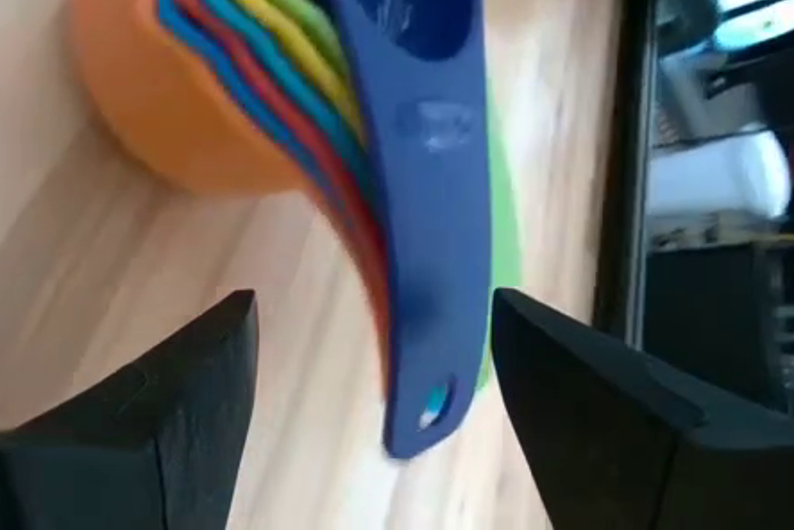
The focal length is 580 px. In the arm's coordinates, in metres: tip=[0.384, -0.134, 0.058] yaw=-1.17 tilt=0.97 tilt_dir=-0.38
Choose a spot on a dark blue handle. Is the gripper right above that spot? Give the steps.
Dark blue handle: pixel (435, 244)
Spot straight below the gripper: (382, 310)
Offset right in the image ≈ 0.006 m
Offset up in the image ≈ 0.012 m
Image right, in the arm's axes = (cos(yaw), sin(yaw)) = (cos(-1.17), sin(-1.17)) = (0.390, -0.921)
Image up, in the arm's axes = (-sin(yaw), cos(yaw)) = (0.921, 0.390)
Move = offset right × image right + offset up × image up = 0.006 × (0.390, -0.921) + 0.012 × (0.921, 0.390) = (0.013, -0.001) m
Target = tip + move = (0.384, -0.134) + (0.013, -0.001) = (0.397, -0.135) m
Length of the move = √(0.013² + (-0.001)²) = 0.013 m
Lined up (within 0.02 m)? 0.013 < 0.02, so yes
